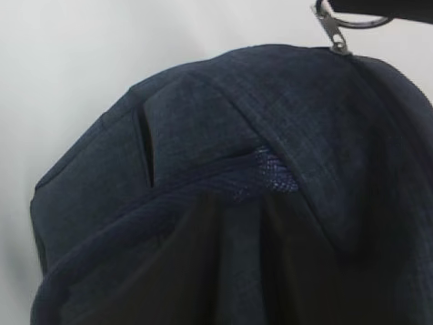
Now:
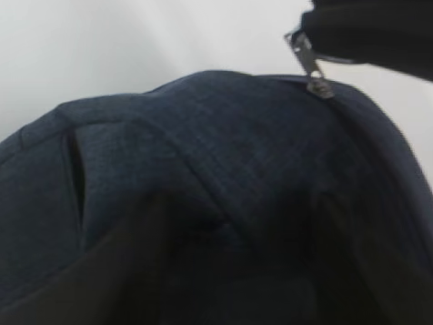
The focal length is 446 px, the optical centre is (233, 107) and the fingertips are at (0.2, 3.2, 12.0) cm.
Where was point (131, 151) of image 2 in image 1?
[187, 98]
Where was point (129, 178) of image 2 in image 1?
[187, 119]
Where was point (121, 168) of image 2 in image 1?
[180, 112]
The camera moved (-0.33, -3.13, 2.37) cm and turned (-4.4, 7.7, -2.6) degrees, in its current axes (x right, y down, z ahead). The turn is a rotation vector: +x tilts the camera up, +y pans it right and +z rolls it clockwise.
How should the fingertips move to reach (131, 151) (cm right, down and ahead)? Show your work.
Match in image 1: (187, 98)
Lens distortion: small
Without the rotation = (187, 98) rotated by (4.4, -7.7, 2.6) degrees = (126, 59)
Shift in y = 59 - 151 = -92 px
Pixels from centre = 59 - 107 = -48 px
Depth = (focal length * move down - pixels from centre * move ahead) / shift = (446 * (-3.13) - (-48) * 2.37) / (-92) = (-1395.98 - (-113.76)) / (-92) = -1282.22 / (-92) = 13.9 cm
Right of the camera = (x - centre x) * depth / focal length = (131 - 233) * 13.9 / 446 = -3.2 cm
Down from the camera = (y - centre y) * depth / focal length = (151 - 107) * 13.9 / 446 = 1.4 cm
Offset = (right, down, depth) - fingertips = (-3.2, 1.4, 13.9) - (0.2, 3.2, 12.0) = (-3.4, -1.8, 1.9) cm
If I closed now, would that point be between the fingertips? no
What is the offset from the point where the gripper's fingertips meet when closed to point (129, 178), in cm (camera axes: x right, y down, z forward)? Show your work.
Match in image 1: (187, 119)
Lens distortion: small
Without the rotation = (187, 119) rotated by (4.4, -7.7, 2.6) degrees = (125, 81)
Shift in y = 81 - 178 = -97 px
Pixels from centre = 81 - 107 = -26 px
Depth = (focal length * move down - pixels from centre * move ahead) / shift = (446 * (-3.13) - (-26) * 2.37) / (-97) = (-1395.98 - (-61.62)) / (-97) = -1334.36 / (-97) = 13.8 cm
Right of the camera = (x - centre x) * depth / focal length = (129 - 233) * 13.8 / 446 = -3.2 cm
Down from the camera = (y - centre y) * depth / focal length = (178 - 107) * 13.8 / 446 = 2.2 cm
Offset = (right, down, depth) - fingertips = (-3.2, 2.2, 13.8) - (0.2, 3.2, 12.0) = (-3.4, -1.0, 1.8) cm
If I closed now, would that point be between the fingertips? no
